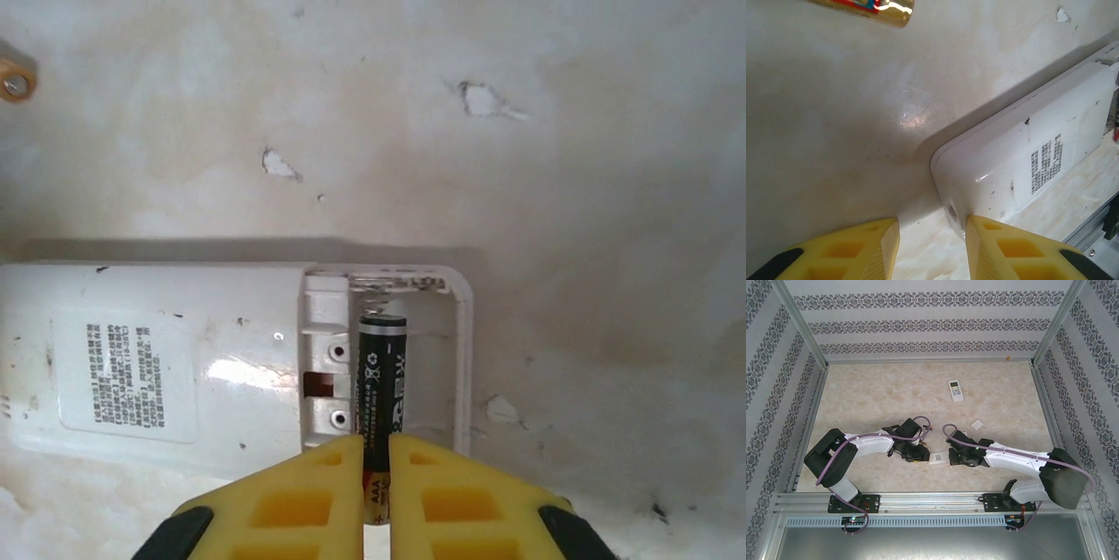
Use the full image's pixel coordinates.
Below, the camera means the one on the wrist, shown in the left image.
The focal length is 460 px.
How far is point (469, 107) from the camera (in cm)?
10.4
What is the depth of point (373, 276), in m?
0.105
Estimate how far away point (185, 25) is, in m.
0.117
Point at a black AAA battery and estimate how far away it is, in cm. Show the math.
Pixel: (383, 379)
Endpoints: (375, 524), (383, 315)
Apparent size = √((383 - 375)² + (524 - 315)²) = 209 px
Actual size ≈ 4.4 cm
Distance from the camera = focal length × actual size / apparent size = 460 × 4.4 / 209 = 9.7 cm
